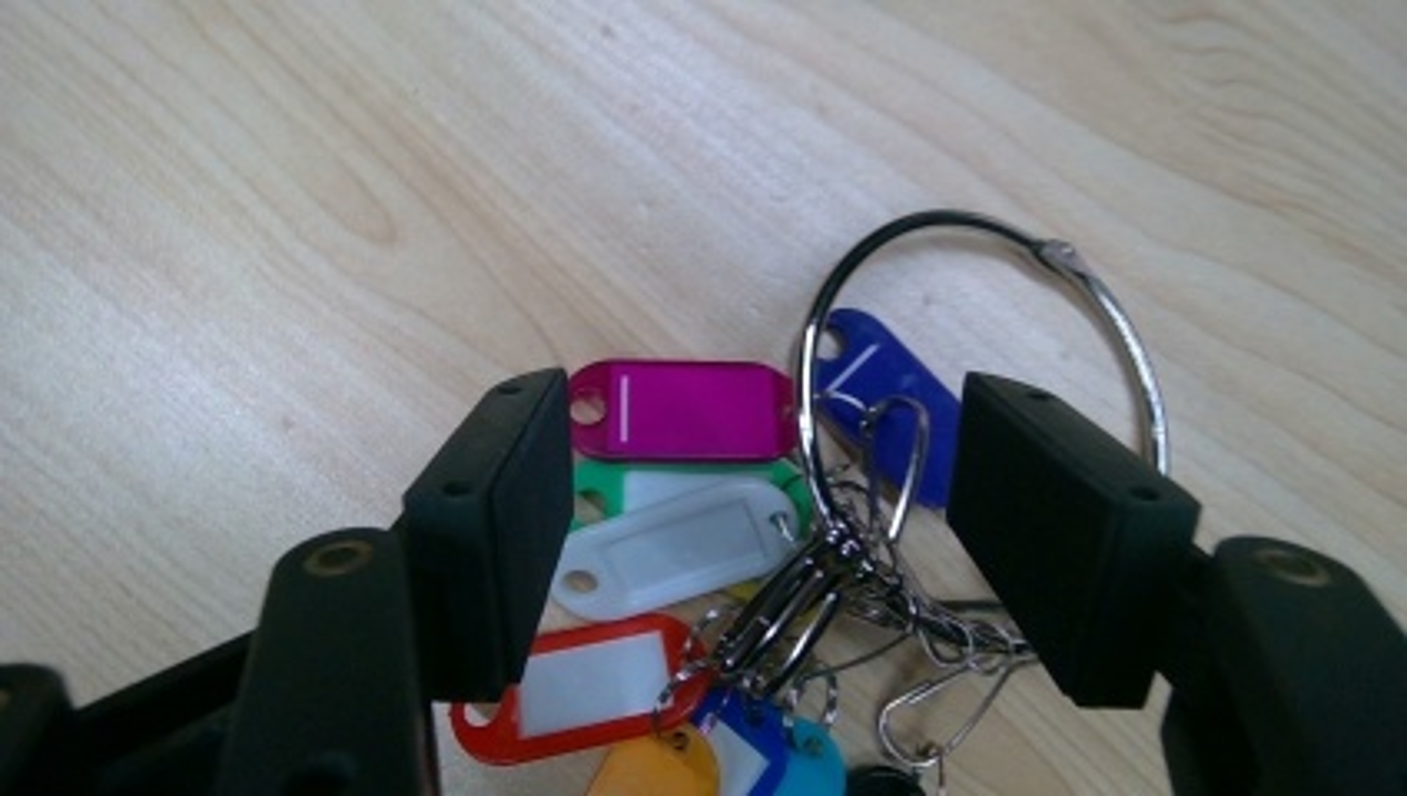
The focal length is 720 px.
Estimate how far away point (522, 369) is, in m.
0.14
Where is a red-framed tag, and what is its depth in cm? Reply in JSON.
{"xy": [582, 688], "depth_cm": 13.3}
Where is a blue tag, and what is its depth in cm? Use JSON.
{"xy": [871, 373], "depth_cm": 14.4}
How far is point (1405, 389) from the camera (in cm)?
16.6
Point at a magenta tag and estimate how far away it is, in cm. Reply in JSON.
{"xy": [688, 406], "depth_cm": 13.9}
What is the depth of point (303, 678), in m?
0.05
